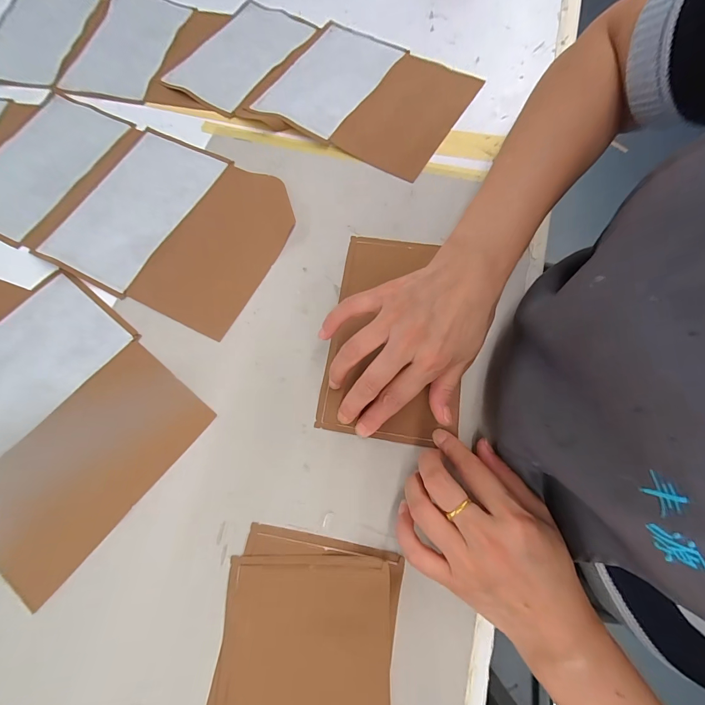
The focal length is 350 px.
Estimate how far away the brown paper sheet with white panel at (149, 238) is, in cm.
35.3
